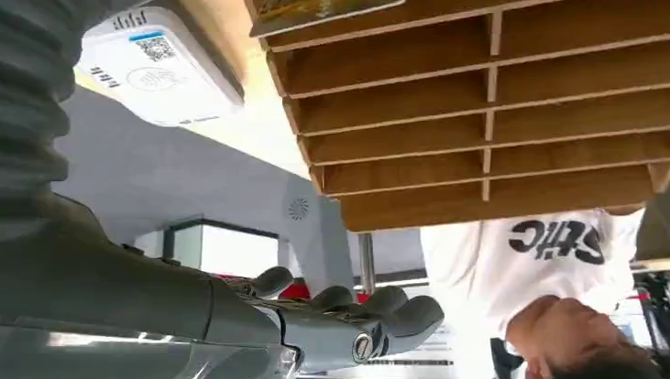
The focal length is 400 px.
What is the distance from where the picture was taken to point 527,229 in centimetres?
71.3

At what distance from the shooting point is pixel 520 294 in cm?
71.7

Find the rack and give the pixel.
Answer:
(498, 110)

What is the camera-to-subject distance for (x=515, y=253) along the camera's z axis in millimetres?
714

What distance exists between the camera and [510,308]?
72.0 centimetres

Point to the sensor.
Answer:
[159, 69]

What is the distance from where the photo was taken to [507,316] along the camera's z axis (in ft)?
2.371

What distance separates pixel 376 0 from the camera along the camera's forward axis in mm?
132

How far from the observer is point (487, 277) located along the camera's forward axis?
0.719 meters
